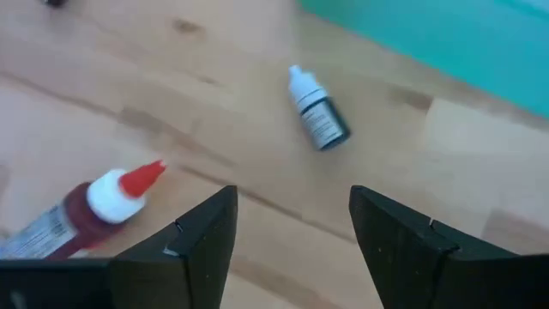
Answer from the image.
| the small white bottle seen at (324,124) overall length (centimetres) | 5.0 |
